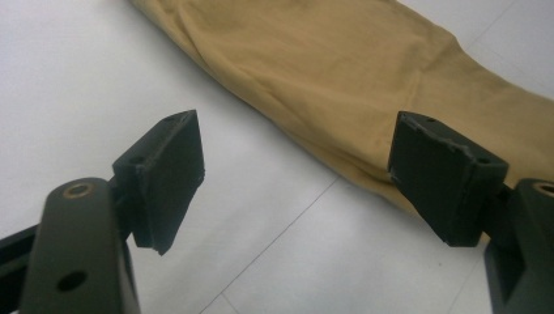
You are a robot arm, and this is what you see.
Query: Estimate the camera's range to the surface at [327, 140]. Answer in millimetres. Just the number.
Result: 180
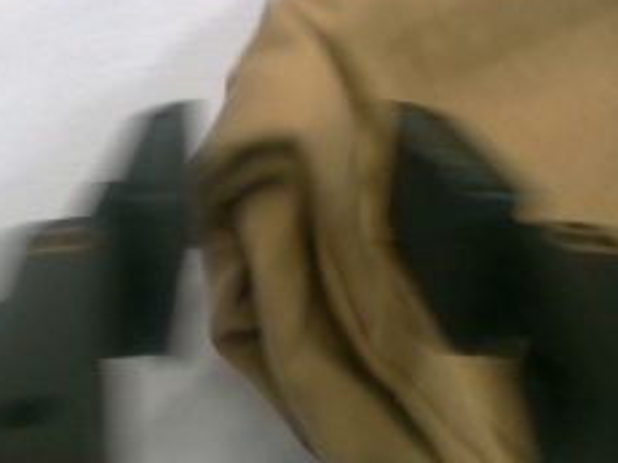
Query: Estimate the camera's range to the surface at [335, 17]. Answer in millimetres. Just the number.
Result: 95
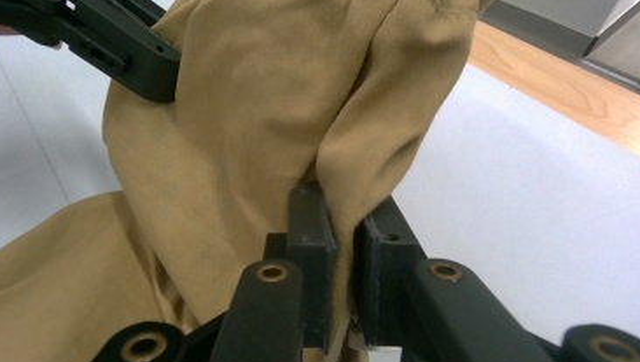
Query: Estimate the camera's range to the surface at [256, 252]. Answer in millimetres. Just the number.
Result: 110
